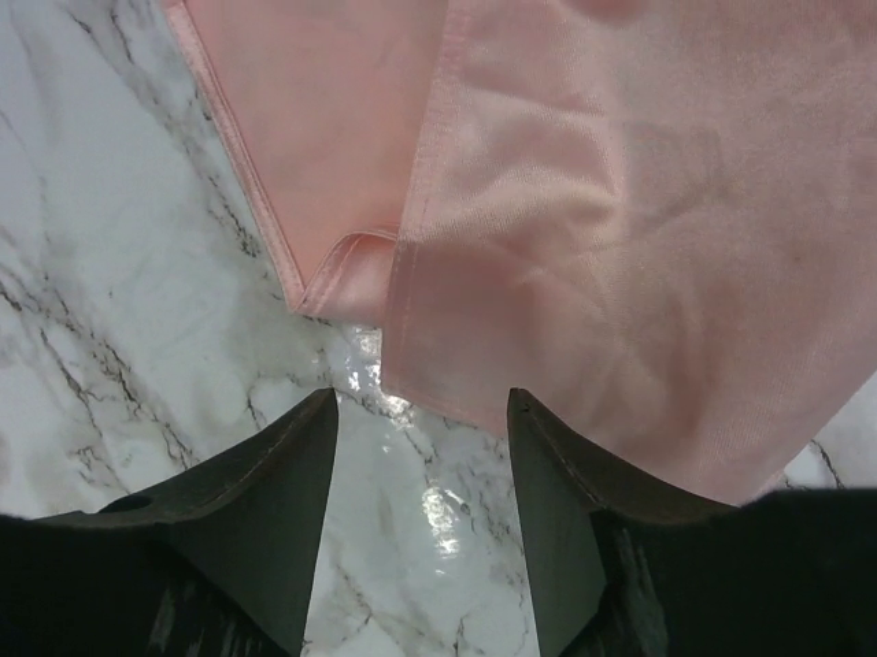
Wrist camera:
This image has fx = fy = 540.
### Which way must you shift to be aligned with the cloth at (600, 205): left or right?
Right.

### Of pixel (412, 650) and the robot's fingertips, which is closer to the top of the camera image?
The robot's fingertips.

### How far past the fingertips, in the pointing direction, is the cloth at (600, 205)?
0.059 m.

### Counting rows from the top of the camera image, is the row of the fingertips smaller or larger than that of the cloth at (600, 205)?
Larger.

